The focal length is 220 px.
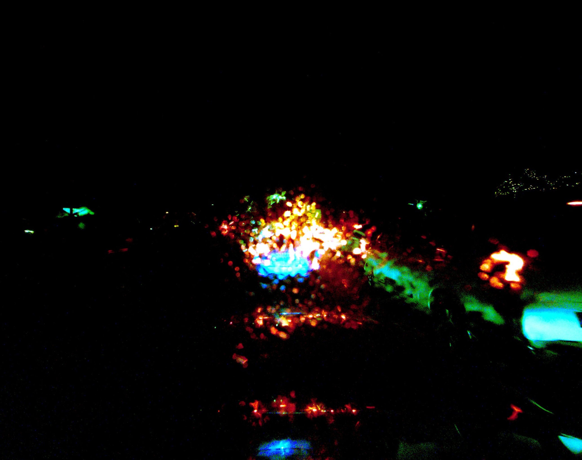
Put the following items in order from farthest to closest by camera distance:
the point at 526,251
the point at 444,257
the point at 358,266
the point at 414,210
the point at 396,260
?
the point at 358,266 → the point at 396,260 → the point at 414,210 → the point at 444,257 → the point at 526,251

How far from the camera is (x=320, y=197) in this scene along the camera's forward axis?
49551 millimetres

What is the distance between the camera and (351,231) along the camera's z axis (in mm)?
9825

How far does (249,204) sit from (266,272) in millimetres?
10314

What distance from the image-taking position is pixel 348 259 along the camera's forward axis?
9800mm

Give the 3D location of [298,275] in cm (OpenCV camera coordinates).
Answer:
(9, 117, 559)

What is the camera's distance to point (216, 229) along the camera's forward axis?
31554 millimetres

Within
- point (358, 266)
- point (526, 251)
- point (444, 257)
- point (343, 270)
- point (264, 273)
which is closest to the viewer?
point (526, 251)

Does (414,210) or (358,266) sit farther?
(358,266)

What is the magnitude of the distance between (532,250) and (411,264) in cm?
154

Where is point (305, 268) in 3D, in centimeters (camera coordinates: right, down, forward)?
(26, 102, 574)

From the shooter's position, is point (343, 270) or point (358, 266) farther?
point (358, 266)

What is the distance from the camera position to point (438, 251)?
9.38 ft

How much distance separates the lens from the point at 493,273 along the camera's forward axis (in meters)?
2.09

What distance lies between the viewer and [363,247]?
9.74 meters

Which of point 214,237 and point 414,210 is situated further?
point 214,237

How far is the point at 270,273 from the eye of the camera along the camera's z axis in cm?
570

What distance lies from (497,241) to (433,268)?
0.89 m

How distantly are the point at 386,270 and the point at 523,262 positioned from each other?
2507mm

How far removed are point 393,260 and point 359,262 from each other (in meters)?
5.87

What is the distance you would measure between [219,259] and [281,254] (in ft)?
23.4

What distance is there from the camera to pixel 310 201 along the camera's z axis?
163ft

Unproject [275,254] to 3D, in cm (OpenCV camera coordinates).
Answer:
(-50, 66, 571)
